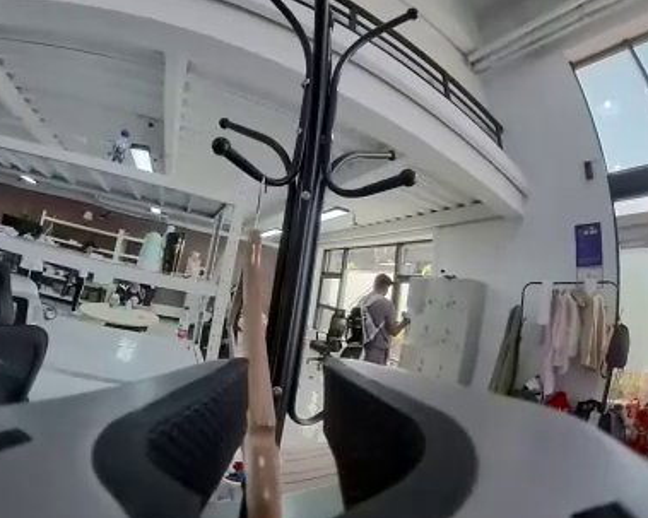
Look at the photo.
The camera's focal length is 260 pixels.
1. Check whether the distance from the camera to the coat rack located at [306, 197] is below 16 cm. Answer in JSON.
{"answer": false}
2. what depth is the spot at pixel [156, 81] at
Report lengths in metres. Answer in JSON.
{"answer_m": 1.535}
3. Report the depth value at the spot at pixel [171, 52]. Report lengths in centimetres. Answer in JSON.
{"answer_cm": 102.4}
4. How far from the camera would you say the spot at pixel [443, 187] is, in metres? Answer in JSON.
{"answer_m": 3.041}
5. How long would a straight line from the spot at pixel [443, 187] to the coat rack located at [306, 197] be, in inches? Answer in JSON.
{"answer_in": 126.2}
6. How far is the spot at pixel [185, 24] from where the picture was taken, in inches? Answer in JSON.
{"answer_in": 34.6}
